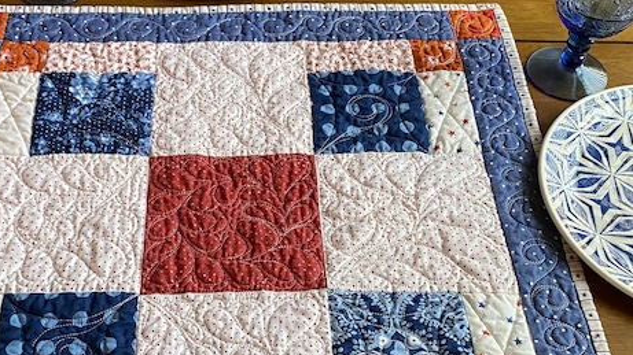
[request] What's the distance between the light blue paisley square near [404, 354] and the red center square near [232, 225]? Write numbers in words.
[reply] Nineteen centimetres.
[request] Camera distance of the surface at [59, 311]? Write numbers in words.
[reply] One hundred three centimetres.
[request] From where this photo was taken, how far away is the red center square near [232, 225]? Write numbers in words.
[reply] One hundred eight centimetres.
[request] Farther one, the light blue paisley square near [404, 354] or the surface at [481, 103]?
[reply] The surface at [481, 103].
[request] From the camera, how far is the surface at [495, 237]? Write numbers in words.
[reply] One hundred seven centimetres.
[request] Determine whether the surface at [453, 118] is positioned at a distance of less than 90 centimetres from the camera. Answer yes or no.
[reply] No.
